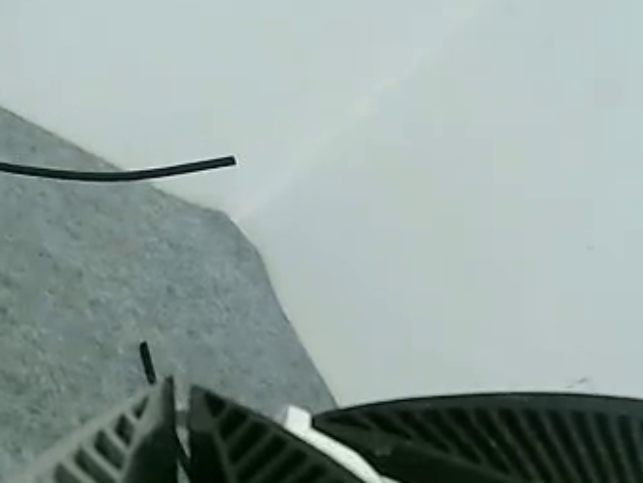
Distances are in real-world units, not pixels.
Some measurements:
- Point x=273, y=446 from point x=630, y=36, distance?
- 70.8 cm
- Tell me how far it is between point x=139, y=482 and point x=479, y=421.
- 7.8 cm
- Could you estimate how far point x=545, y=65 is from the camera?
- 76.2 cm
- Point x=479, y=421 closer than 23 cm to the lens? (Y/N)
- Y
- Camera-wise, point x=169, y=444 or point x=630, y=36, which is closer?
- point x=169, y=444
- What's the distance from my viewpoint to point x=273, y=446?
- 11.3 cm
